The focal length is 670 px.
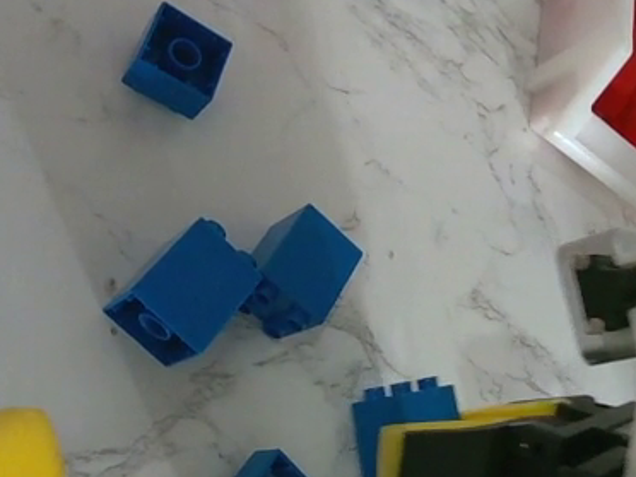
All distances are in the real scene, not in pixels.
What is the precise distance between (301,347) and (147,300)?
8.3 centimetres

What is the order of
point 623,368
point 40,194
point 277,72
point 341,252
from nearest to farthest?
point 40,194, point 341,252, point 277,72, point 623,368

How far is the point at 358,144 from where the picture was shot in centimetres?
33.7

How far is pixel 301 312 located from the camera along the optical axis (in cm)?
25.5

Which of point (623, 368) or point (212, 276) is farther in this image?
point (623, 368)

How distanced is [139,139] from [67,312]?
7.5cm

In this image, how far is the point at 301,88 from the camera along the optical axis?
0.327 m

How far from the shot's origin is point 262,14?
0.327 m

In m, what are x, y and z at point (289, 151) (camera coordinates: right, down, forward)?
(-0.012, -0.040, 0.312)

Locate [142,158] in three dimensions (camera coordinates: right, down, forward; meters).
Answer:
(-0.068, -0.032, 0.272)

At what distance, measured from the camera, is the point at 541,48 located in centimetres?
45.0

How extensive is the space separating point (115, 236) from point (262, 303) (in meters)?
0.060

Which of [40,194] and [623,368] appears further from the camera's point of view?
[623,368]

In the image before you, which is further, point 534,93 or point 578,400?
point 534,93

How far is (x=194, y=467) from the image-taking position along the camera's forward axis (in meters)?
0.248

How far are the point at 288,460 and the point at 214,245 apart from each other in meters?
0.082

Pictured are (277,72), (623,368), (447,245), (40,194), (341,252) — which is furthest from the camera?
(623,368)

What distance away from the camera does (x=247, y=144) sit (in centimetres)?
30.1

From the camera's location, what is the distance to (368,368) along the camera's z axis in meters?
0.302

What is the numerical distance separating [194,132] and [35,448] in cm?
21.0

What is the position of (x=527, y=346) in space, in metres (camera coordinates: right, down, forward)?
(0.117, 0.060, 0.363)

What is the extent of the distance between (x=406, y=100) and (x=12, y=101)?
197 mm

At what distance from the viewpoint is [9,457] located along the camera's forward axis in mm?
86
